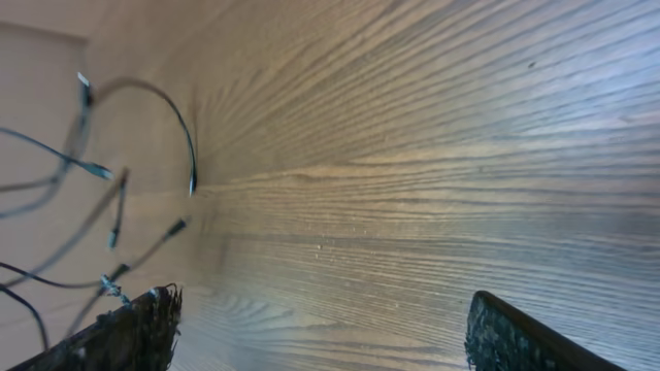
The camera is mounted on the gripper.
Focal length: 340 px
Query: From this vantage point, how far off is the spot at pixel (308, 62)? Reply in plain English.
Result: That's 33.0 cm.
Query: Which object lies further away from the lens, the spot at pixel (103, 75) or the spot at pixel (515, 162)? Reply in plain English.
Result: Probably the spot at pixel (103, 75).
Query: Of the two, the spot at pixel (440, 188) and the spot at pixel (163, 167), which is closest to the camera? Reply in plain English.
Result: the spot at pixel (440, 188)
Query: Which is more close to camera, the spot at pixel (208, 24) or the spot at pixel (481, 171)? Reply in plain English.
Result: Pretty sure it's the spot at pixel (481, 171).
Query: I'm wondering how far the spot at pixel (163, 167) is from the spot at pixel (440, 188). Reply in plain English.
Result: Just about 50.2 cm.
